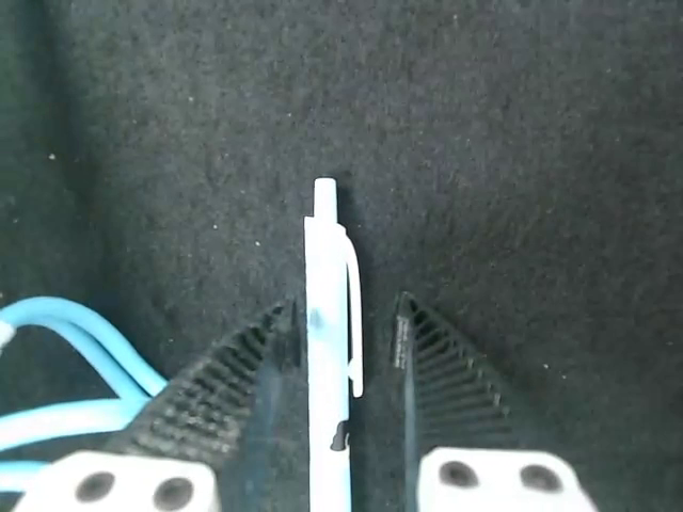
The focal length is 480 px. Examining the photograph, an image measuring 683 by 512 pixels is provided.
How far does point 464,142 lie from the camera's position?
130 mm

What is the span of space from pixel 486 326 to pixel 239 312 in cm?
7.0

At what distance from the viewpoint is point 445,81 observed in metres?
0.129

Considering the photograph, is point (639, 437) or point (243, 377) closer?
point (243, 377)

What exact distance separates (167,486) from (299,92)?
101 millimetres

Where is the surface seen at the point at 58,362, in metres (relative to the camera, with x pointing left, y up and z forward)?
(0.088, -0.032, 0.144)

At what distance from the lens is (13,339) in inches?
5.70

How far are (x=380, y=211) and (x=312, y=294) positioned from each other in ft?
0.097

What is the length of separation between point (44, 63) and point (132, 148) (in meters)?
0.036

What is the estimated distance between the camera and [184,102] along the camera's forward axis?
13.6cm

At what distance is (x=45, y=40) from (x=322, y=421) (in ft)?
0.441

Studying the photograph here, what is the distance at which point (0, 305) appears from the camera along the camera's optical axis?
144 mm

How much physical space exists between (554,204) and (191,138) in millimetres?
102

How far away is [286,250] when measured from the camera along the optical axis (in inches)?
5.36

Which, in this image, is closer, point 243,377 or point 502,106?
point 243,377

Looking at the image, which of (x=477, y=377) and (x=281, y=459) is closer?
(x=477, y=377)

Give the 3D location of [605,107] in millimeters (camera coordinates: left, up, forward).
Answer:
(-66, 39, 126)

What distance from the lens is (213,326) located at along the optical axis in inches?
5.50

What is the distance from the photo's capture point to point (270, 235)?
0.136 m

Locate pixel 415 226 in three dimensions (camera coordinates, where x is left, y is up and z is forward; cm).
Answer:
(-1.7, 0.8, 13.3)

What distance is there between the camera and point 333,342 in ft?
0.427
